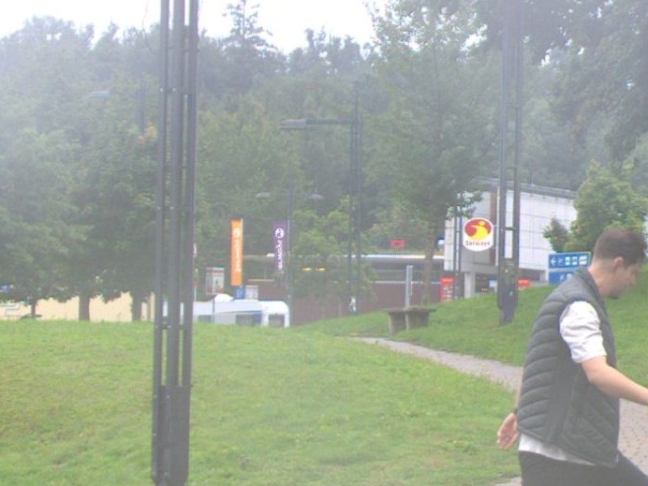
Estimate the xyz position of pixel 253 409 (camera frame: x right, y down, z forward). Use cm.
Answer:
(-60, 139, 2695)

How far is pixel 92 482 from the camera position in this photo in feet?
82.9

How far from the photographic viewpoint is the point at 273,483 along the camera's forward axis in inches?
954

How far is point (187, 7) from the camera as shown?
2319 centimetres

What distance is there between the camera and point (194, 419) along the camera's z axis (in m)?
23.2

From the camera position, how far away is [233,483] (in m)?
24.4

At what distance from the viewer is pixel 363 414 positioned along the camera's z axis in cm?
2641

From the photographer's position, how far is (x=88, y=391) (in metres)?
28.3

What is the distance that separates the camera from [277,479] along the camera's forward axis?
24336 mm

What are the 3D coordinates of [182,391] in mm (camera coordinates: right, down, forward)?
(-1241, 1294, 28025)

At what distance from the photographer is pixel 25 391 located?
94.0 feet
